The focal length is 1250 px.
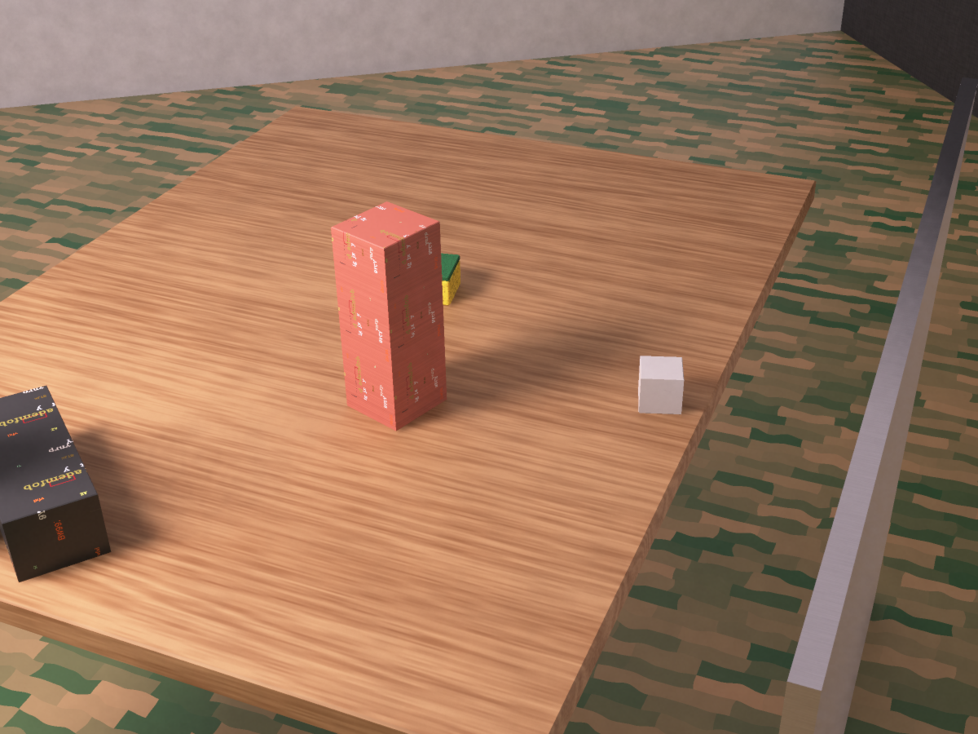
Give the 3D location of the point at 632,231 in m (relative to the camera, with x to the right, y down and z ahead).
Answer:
(0.185, -0.175, 1.611)

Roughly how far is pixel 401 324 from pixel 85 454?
0.334 meters

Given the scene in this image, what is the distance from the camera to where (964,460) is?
2.385 meters

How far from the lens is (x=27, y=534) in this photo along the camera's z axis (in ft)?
3.420

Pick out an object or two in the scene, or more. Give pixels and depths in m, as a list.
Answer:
- block (660, 385): 1.241 m

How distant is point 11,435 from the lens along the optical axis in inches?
44.58

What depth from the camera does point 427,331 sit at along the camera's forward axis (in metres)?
1.223

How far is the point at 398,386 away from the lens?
1218 millimetres

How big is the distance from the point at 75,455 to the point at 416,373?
32.9cm

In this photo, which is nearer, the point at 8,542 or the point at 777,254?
the point at 8,542

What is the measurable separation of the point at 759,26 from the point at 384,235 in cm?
372.4

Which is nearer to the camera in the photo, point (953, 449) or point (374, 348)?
point (374, 348)

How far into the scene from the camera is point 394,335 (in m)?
1.186

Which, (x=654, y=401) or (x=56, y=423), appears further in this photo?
(x=654, y=401)

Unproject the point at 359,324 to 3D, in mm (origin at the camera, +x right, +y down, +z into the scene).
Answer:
(-125, -40, 1206)

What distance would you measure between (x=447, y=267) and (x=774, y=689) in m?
0.897

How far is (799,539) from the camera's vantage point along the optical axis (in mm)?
2198

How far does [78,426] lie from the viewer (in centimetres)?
125.7
